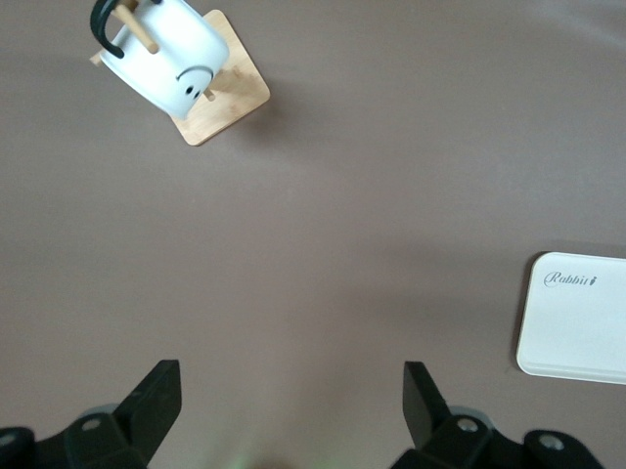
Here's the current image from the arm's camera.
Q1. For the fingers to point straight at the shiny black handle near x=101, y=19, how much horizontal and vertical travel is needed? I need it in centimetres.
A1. Jog 16.5 centimetres to the left and 22.8 centimetres up.

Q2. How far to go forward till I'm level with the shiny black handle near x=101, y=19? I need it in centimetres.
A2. 16.2 centimetres ahead.

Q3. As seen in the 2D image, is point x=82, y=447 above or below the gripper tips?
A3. In the 2D image, point x=82, y=447 is below the gripper tips.

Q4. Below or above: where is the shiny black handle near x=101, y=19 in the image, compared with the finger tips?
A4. In the image, the shiny black handle near x=101, y=19 is above the finger tips.

